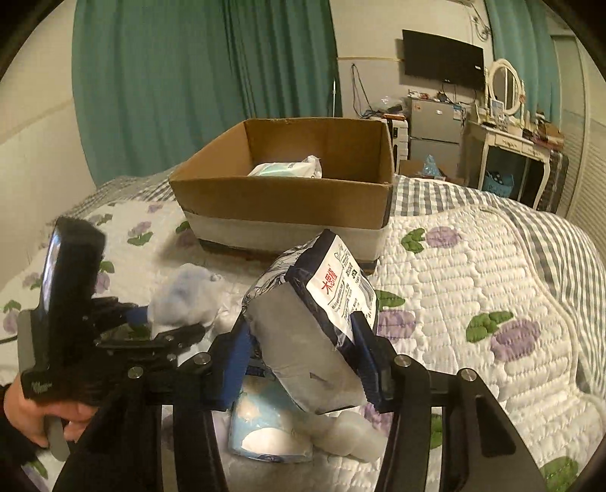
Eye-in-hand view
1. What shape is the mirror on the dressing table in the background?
The mirror is oval.
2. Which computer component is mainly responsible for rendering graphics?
The graphics card (GPU)
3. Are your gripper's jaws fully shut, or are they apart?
The jaws are open, with a package between them.
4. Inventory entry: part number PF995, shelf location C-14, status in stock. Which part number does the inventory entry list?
PF995
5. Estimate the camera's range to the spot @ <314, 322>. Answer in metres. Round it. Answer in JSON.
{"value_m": 0.10}
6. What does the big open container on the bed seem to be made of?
Brown cardboard
